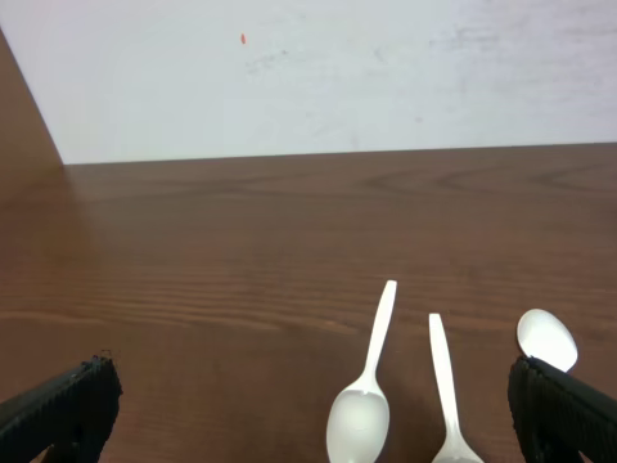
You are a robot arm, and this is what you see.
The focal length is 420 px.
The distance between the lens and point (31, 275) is 447 mm.
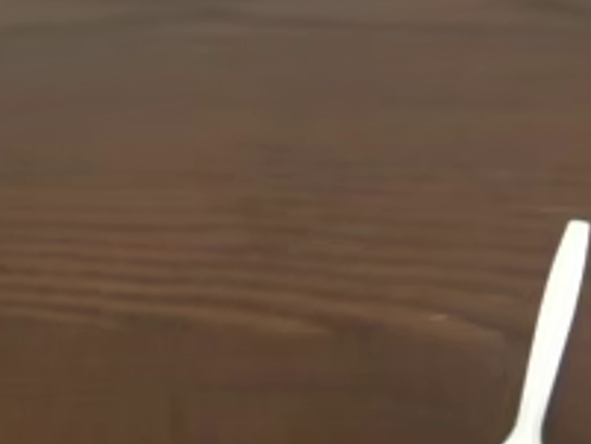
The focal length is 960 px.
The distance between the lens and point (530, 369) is 314 mm.
